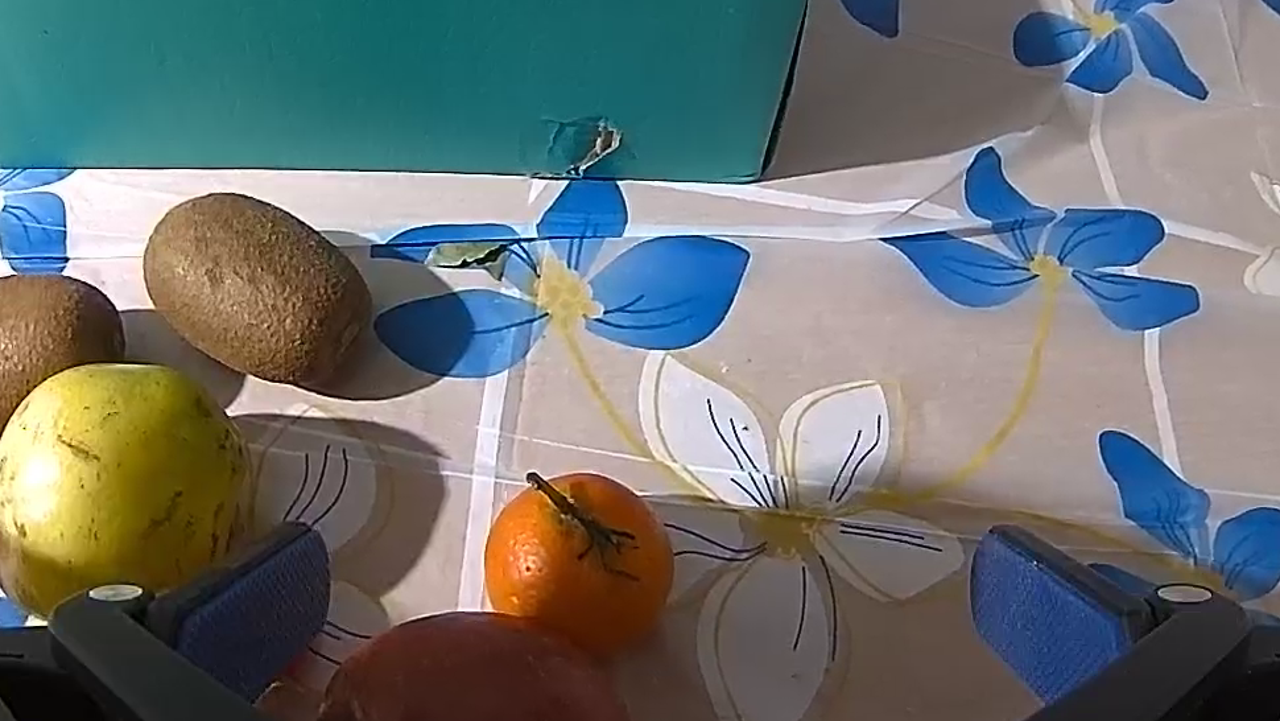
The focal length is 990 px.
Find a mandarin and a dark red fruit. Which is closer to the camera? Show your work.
Mandarin: pixel (578, 561), depth ≈ 19.7 cm
Dark red fruit: pixel (477, 717), depth ≈ 15.8 cm
Compare the depths: 15.8 < 19.7
Closer to the camera: dark red fruit
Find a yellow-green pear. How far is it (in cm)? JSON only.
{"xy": [112, 486], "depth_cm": 17.8}
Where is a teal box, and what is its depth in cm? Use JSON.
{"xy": [371, 31], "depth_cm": 24.8}
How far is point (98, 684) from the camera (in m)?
0.070
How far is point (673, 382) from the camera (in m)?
0.264
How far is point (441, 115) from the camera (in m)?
0.277
